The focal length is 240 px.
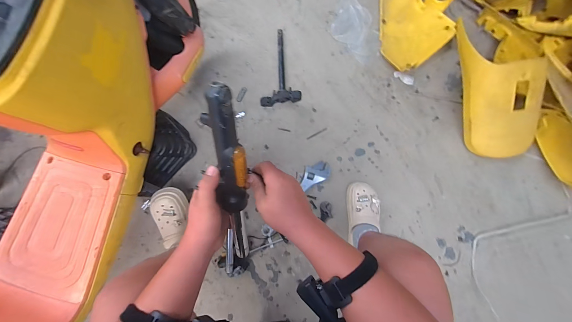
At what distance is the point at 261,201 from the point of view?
37.4cm

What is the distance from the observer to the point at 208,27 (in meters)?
1.12

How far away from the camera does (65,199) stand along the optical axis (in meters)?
0.63

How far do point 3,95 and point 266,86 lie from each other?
76.9 cm

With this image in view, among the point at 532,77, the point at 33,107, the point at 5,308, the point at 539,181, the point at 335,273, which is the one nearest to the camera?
the point at 335,273

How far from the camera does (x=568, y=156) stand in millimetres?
881

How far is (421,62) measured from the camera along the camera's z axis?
105.2cm

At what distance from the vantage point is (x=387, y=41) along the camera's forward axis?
1.11 meters

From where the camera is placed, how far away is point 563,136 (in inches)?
35.42

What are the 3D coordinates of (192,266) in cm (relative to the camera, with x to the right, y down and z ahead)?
(-13.2, 15.0, 34.3)

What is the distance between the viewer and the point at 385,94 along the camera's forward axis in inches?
40.33

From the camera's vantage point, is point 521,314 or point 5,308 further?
point 521,314

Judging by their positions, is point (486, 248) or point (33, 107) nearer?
point (33, 107)

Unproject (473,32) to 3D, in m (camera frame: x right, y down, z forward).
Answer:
(0.865, -0.594, 1.118)

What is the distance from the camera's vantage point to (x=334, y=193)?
36.58 inches

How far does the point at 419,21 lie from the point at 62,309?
1.58m

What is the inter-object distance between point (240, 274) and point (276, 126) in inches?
22.65

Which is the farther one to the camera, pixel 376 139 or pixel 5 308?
pixel 376 139

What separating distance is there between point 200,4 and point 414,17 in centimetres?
100.0

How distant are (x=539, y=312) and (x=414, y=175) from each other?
608mm

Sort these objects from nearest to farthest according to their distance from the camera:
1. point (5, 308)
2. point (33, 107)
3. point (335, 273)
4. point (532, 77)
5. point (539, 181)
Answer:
point (335, 273) → point (33, 107) → point (5, 308) → point (532, 77) → point (539, 181)

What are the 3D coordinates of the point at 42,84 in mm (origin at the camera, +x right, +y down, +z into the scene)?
(-413, -130, 410)

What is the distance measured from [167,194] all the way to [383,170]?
30.66 inches
